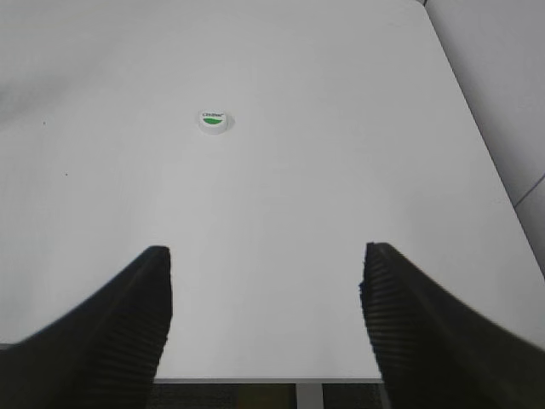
Which sits in front relative to the camera, the surface at column 357, row 262 or the cap at pixel column 215, row 122?
The surface at column 357, row 262
which of the surface at column 385, row 95 and the surface at column 109, row 394 does the camera see from farther away
The surface at column 385, row 95
From where this photo was taken, how far away is the surface at column 464, row 166?
468 mm
Please report the distance between the lens and the surface at column 30, row 59.
515 mm
